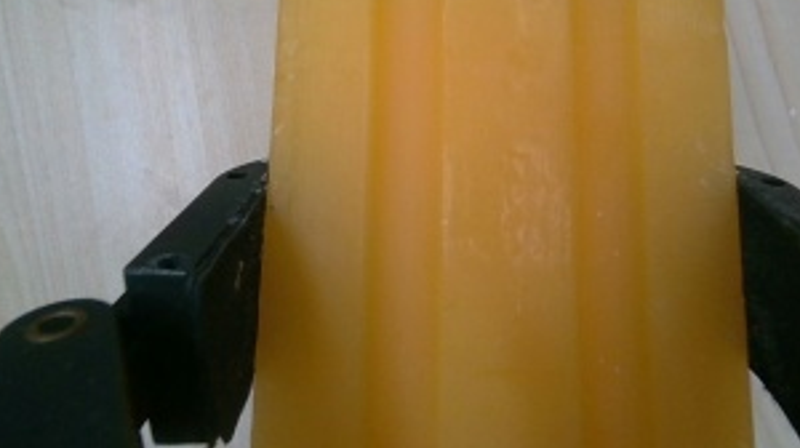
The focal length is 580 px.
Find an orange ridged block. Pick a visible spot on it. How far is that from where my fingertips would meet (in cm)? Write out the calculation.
Where the fingertips would meet: pixel (482, 182), depth ≈ 11.2 cm
Orange ridged block: pixel (502, 302), depth ≈ 7.6 cm
Forward = object depth - fingertip depth = 7.6 - 11.2 = -3.6 cm
Right of the fingertips ≈ 0.0 cm
Down from the fingertips ≈ 1.4 cm
Straight-line distance = √(forward² + right² + down²) = √((-3.6)² + 0.0² + 1.4²) = 3.9 cm
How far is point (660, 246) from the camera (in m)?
0.08
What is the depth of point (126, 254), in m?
0.20
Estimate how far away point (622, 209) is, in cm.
8.0
